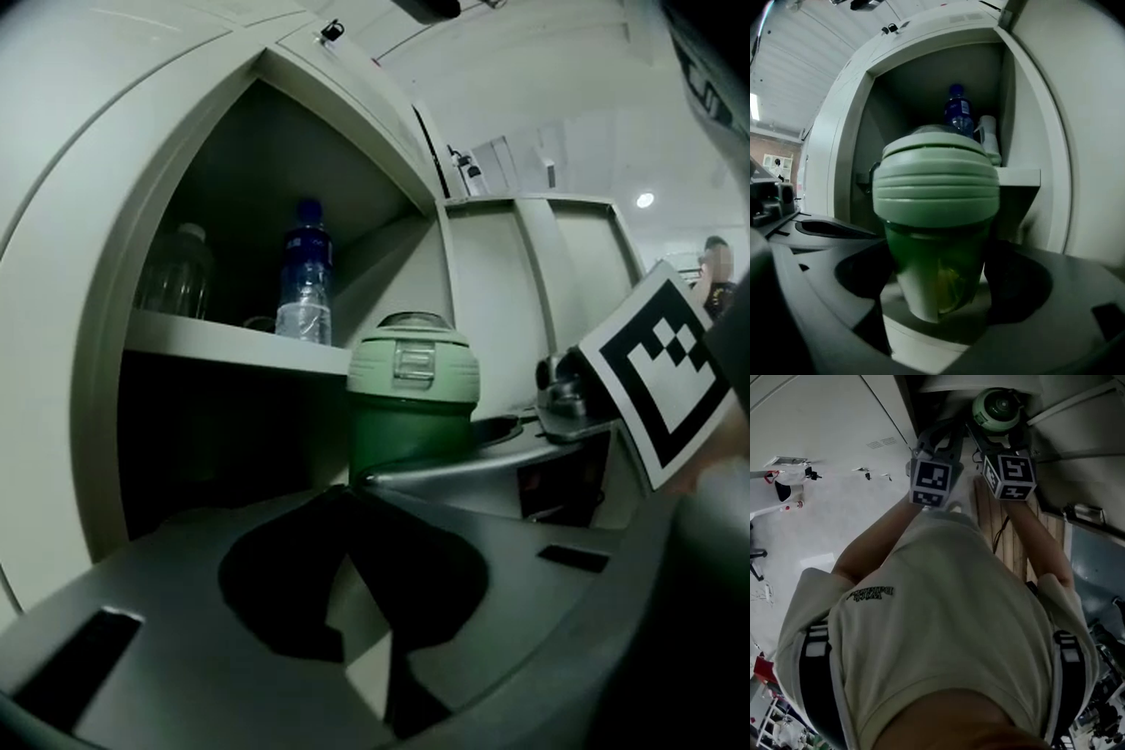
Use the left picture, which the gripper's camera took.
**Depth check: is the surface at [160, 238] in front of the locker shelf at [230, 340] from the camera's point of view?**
no

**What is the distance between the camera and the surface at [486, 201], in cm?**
21.9 cm

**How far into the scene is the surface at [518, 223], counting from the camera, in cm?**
21.5 cm

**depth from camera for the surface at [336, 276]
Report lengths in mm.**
378 mm

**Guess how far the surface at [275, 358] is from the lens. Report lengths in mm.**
122 mm

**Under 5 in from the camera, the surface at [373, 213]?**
no

